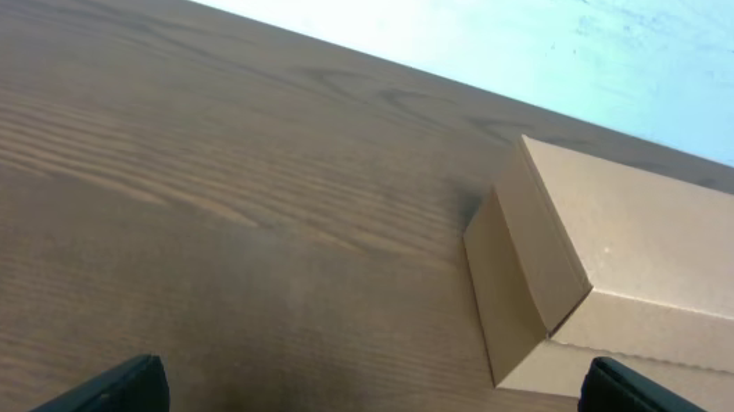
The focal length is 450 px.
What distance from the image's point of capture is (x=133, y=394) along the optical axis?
8.3cm

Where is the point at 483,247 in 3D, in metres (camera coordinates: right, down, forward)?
(0.085, 0.031, 0.329)

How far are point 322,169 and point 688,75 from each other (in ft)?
1.758

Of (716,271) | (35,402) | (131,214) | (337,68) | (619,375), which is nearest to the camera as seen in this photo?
(619,375)

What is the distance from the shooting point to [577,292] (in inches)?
8.39

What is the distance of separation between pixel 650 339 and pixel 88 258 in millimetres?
313

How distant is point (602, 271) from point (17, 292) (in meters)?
0.299

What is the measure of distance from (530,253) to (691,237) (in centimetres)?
10.2

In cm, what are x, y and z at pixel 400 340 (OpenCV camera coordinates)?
(2.1, 8.4, 27.7)

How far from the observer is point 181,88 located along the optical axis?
1.355 feet

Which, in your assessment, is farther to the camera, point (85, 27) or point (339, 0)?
point (339, 0)

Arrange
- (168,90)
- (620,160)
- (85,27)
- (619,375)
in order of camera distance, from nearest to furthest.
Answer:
1. (619,375)
2. (168,90)
3. (85,27)
4. (620,160)

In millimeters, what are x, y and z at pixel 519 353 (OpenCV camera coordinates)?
(87, 84, 253)

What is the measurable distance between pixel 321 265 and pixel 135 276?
0.370 ft

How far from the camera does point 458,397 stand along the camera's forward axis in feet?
0.853

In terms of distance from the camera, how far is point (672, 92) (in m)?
0.613

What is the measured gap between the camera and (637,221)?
0.865ft

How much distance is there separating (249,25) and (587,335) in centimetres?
50.2

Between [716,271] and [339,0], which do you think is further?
[339,0]

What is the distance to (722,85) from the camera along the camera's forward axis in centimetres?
60.6

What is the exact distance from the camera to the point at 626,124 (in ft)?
2.119

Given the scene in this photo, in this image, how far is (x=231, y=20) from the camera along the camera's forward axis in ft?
1.792
